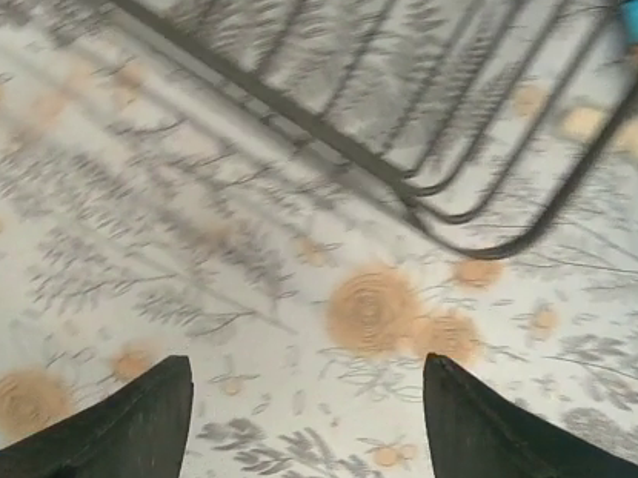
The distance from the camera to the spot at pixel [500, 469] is 88 millimetres.
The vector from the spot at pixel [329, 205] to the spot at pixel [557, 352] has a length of 140 millimetres.
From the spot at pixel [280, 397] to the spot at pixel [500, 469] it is 217 millimetres.
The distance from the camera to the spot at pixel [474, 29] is 279 millimetres.
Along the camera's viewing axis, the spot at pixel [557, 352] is 306 millimetres out.
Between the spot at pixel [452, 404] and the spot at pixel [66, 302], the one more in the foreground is the spot at pixel [452, 404].
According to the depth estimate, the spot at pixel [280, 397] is 295 millimetres from the camera.
